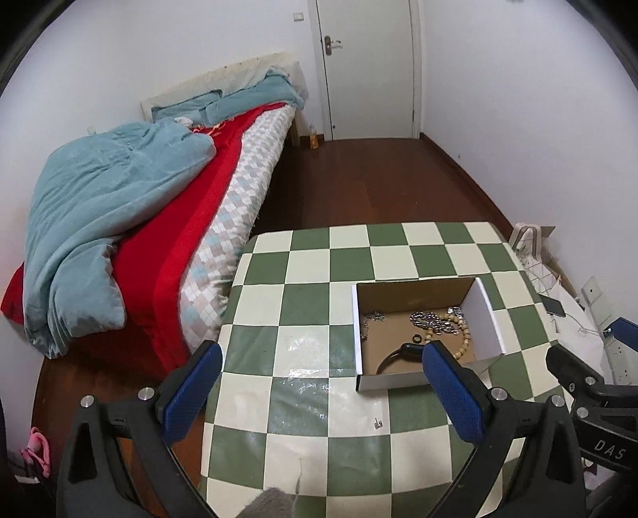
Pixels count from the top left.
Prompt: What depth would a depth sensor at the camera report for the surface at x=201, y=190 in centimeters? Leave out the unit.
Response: 60.4

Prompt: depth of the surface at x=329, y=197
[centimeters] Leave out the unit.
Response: 140.2

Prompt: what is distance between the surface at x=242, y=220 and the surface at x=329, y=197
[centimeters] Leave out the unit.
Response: 91.2

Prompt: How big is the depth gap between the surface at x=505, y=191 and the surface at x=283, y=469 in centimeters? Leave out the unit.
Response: 78.2

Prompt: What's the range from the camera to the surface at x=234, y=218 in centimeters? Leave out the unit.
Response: 56.3

